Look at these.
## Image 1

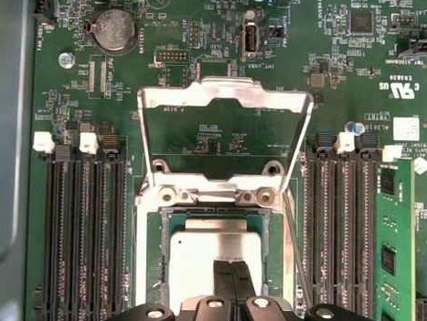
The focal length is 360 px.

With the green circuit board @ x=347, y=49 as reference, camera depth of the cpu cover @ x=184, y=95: closer.
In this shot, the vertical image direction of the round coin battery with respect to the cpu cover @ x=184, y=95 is up.
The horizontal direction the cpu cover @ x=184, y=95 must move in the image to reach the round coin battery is left.
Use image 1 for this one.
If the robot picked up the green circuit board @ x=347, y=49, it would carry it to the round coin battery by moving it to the left in the frame.
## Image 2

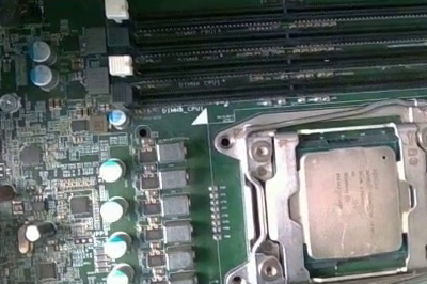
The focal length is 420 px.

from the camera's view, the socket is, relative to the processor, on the left.
